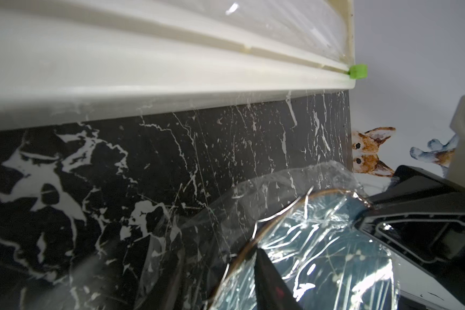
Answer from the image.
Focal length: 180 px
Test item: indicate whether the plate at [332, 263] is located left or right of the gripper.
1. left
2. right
2
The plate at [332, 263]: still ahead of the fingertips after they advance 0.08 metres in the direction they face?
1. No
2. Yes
1
